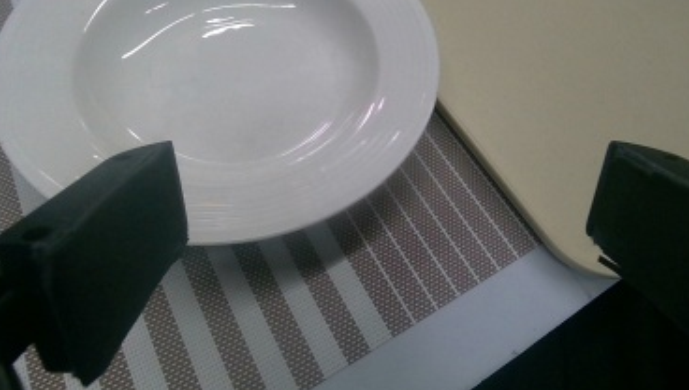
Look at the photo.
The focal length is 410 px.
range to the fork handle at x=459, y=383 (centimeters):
Not visible.
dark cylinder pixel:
No dark cylinder in view.
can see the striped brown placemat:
Yes.
